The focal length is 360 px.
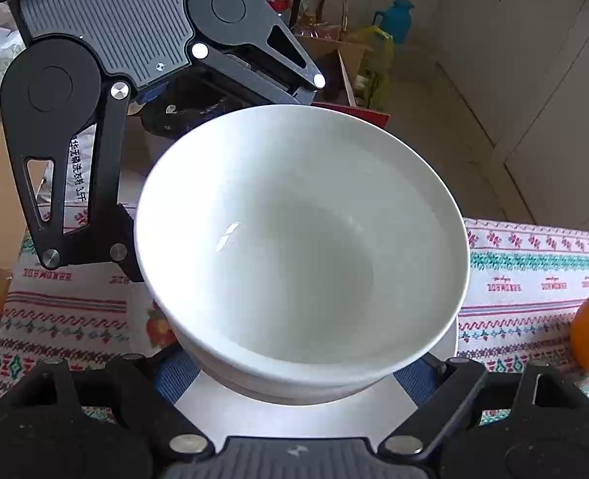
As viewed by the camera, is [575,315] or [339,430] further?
[575,315]

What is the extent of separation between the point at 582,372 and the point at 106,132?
1.260 ft

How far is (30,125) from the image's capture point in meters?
0.10

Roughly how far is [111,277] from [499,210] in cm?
125.5

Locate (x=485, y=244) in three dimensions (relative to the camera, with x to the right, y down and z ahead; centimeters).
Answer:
(16.8, 0.3, 29.1)

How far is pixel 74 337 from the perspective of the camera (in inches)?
7.72

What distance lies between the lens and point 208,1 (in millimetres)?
134

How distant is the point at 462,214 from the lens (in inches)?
43.54

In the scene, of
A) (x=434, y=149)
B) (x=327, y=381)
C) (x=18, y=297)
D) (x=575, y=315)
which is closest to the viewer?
(x=327, y=381)

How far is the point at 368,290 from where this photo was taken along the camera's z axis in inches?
5.24

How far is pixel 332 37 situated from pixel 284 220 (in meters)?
1.15

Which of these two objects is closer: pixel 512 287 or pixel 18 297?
pixel 18 297

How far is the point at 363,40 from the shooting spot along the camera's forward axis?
3.427 ft

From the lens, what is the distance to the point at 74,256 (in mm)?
124

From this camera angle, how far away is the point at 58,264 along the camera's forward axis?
11.9 cm

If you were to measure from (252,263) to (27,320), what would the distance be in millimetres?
177

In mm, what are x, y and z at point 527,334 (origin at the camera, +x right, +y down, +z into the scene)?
(192, 76, 249)

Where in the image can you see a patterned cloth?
(535,271)

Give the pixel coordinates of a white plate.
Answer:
(217, 402)
